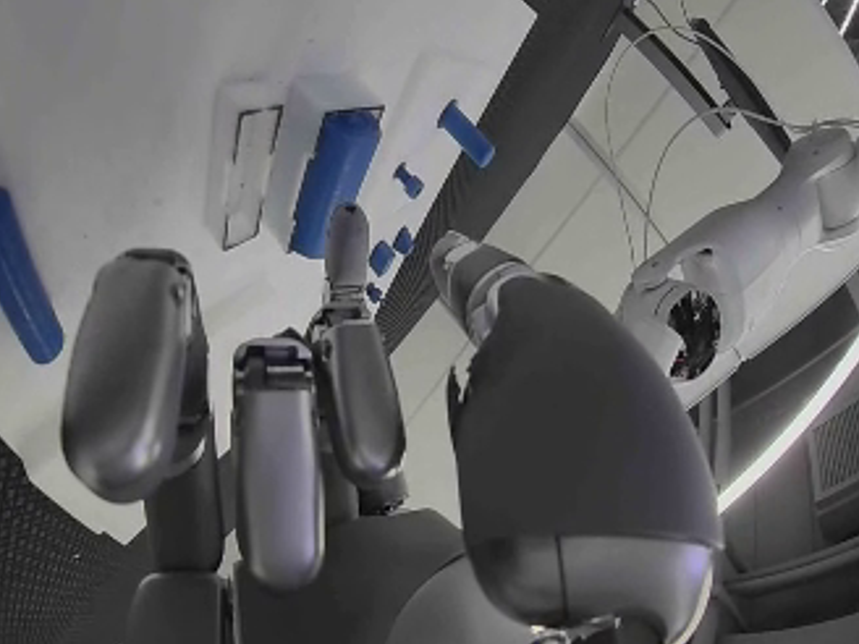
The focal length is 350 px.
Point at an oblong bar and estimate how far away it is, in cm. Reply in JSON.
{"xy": [336, 176], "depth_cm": 14.6}
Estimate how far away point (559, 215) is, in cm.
159.0
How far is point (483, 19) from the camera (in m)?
0.203
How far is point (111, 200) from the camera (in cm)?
8.6
